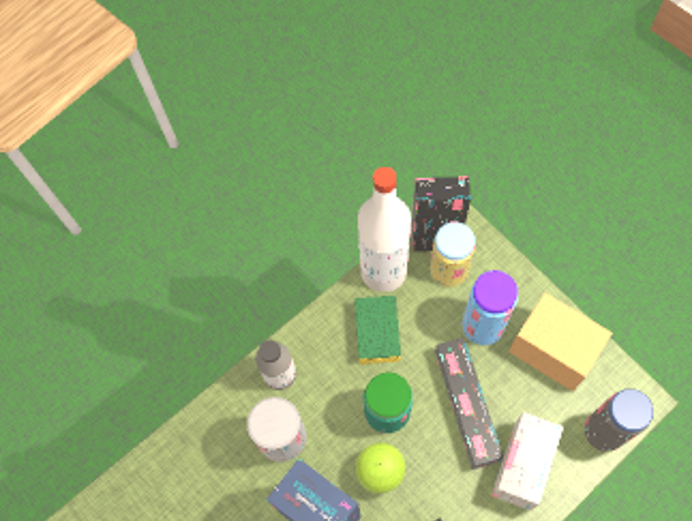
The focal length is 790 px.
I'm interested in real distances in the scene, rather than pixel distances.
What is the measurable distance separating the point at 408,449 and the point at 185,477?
336 millimetres

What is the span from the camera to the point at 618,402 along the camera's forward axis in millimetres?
1049

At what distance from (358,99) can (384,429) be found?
4.984 feet

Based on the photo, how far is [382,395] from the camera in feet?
3.642

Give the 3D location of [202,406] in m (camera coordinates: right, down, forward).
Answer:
(-0.219, 0.225, 1.223)

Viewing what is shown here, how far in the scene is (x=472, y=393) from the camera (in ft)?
3.851

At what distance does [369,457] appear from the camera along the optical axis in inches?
43.90

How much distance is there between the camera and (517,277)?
4.233 ft

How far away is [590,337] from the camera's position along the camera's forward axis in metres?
1.154

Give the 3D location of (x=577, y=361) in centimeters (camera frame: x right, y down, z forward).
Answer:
(34.4, 14.9, 114.0)

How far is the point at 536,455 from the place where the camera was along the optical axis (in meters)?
1.098

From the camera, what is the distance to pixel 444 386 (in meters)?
1.219

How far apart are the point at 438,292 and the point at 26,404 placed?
1.341 metres

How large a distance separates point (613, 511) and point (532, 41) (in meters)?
1.482
